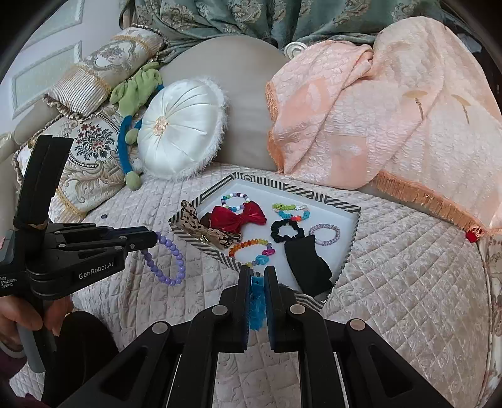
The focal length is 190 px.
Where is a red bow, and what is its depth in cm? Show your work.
Position in the image: (225, 220)
Edge pixels: (211, 222), (263, 214)
Size in pixels = √((263 - 211)² + (222 - 214)²) = 53 px
Actual size ≈ 10.8 cm
Distance from the camera = focal length · actual size / size in pixels = 190 · 10.8 / 53 = 38.7 cm
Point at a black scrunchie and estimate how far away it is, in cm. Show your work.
Position in the image: (279, 222)
Edge pixels: (271, 231), (303, 228)
Size in pixels = √((303 - 271)² + (231 - 228)²) = 32 px
Actual size ≈ 6.0 cm
Distance from the camera = focal length · actual size / size in pixels = 190 · 6.0 / 32 = 35.6 cm
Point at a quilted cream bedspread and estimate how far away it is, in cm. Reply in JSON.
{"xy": [412, 278], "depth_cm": 24.8}
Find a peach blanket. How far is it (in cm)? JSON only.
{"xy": [358, 102], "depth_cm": 35.7}
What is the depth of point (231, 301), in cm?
8.9
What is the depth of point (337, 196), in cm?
44.9
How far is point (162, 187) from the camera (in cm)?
57.0
